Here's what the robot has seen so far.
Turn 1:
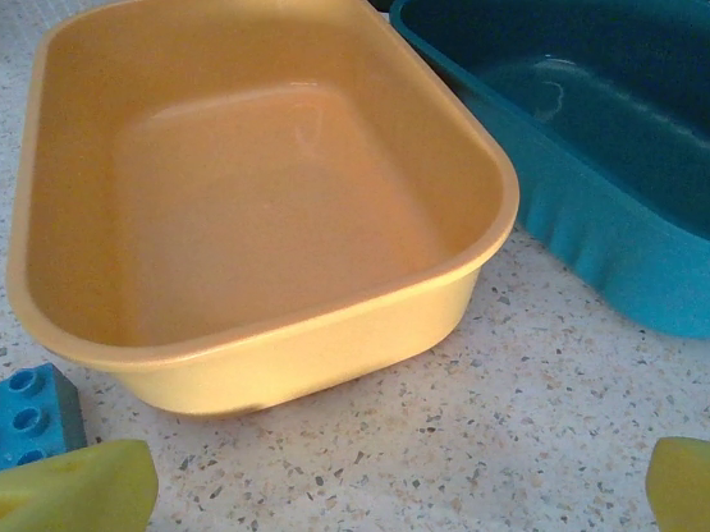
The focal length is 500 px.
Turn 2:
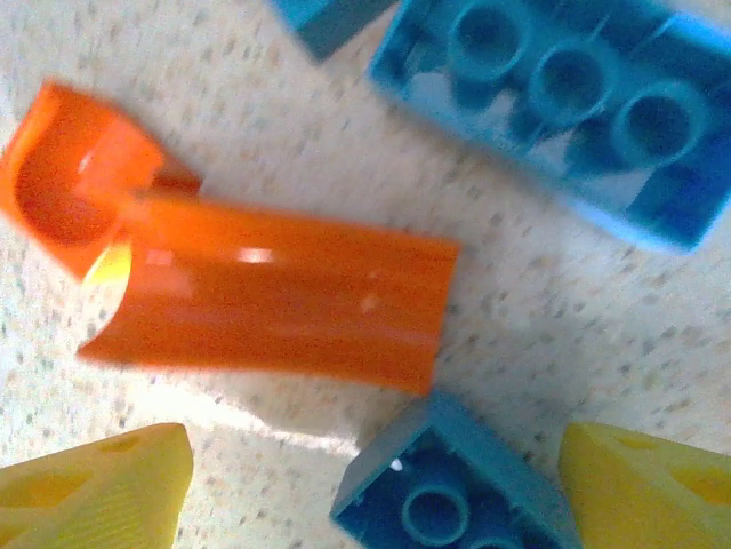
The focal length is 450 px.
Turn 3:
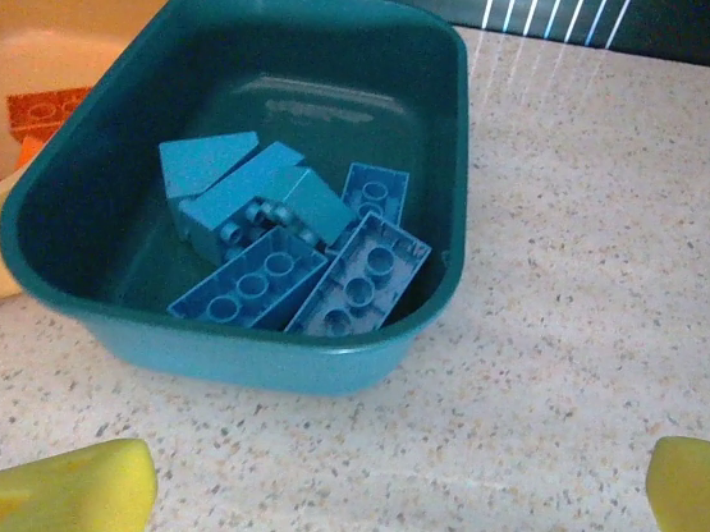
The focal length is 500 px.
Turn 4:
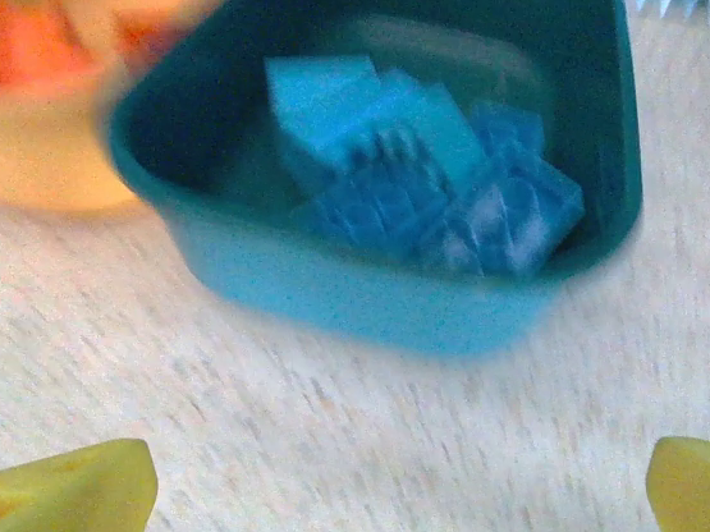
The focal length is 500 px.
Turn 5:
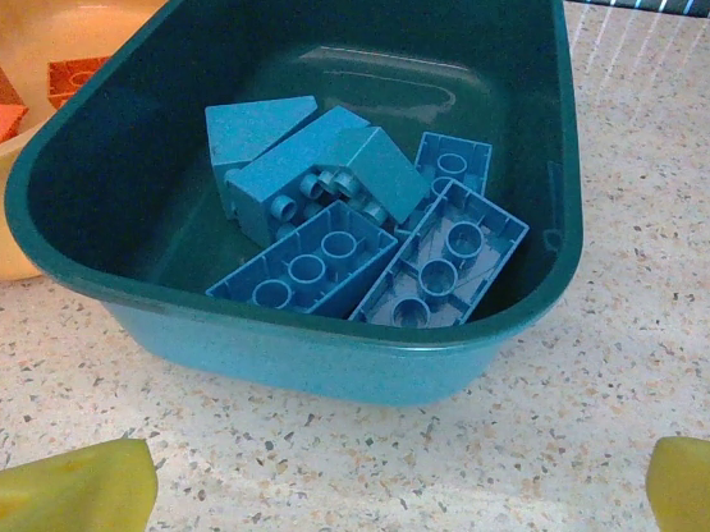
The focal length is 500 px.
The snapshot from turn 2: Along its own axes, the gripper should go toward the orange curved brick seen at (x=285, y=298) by 0.7 inches left and 1.2 inches up.
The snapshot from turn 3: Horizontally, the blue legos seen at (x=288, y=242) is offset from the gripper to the left.
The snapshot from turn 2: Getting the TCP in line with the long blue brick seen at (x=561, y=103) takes 1.3 inches right and 2.6 inches up.
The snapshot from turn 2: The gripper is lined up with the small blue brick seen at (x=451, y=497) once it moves 0.6 inches right and 0.3 inches down.
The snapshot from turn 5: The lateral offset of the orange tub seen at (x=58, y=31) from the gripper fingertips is 8.4 inches left.
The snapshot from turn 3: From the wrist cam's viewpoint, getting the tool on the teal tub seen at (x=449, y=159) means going up.
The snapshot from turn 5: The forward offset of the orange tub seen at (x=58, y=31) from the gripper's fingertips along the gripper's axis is 11.1 inches.
